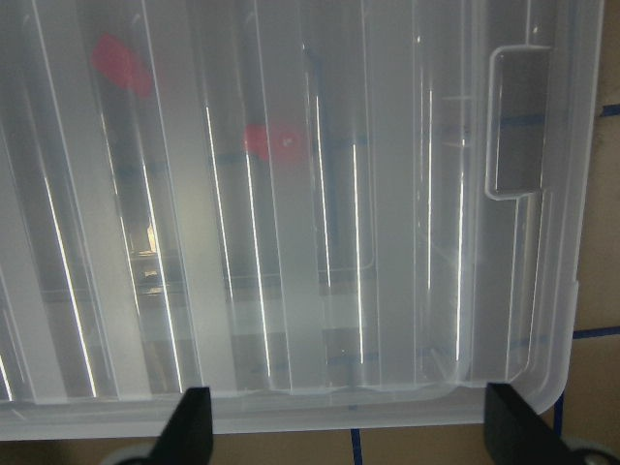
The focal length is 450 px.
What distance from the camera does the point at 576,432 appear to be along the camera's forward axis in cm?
54.2

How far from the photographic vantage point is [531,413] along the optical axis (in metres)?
0.12

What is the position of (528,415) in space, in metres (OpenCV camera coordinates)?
(0.058, 0.051, 0.122)

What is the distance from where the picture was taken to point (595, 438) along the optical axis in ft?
1.79

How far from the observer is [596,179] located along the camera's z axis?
45.2cm

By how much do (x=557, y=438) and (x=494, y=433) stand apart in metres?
0.03

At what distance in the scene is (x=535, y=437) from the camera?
0.369ft

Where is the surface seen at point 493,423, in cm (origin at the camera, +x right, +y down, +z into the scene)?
(5.5, 6.0, 13.9)

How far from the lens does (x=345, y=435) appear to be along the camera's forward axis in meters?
0.55

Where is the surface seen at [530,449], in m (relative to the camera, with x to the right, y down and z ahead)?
(0.055, 0.056, 0.114)

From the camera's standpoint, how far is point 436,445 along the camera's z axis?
549 mm

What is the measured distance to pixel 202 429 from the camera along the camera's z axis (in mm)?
136

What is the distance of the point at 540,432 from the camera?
0.11 metres
